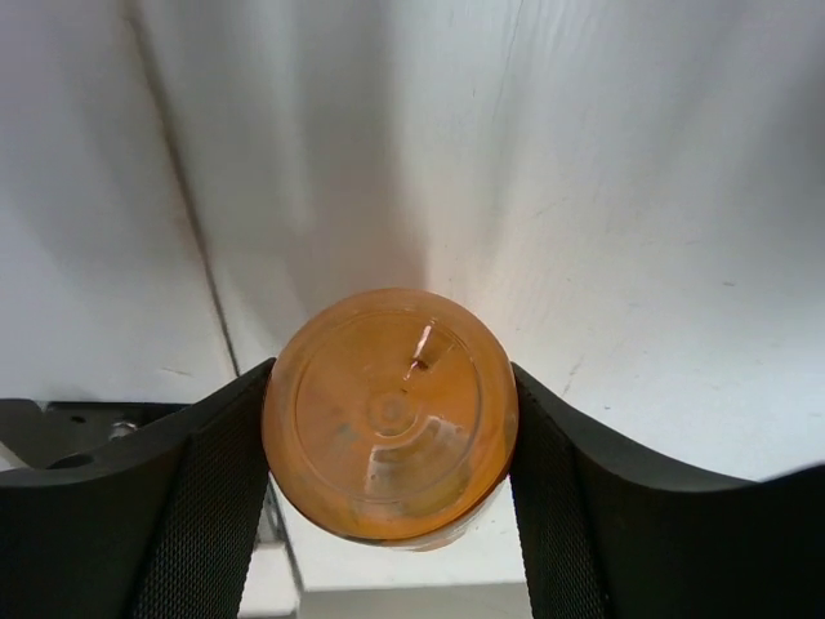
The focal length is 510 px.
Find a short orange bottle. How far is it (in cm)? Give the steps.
Pixel: (391, 406)
Edges: (365, 542), (416, 291)
Size in the image = √((416 − 365)² + (542 − 291)²) = 256 px
Physical size ≈ 5.9 cm
Depth = focal length × physical size / size in the image = 510 × 5.9 / 256 = 11.8 cm
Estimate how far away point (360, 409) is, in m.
0.117
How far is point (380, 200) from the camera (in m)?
0.164
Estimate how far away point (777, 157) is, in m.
0.160
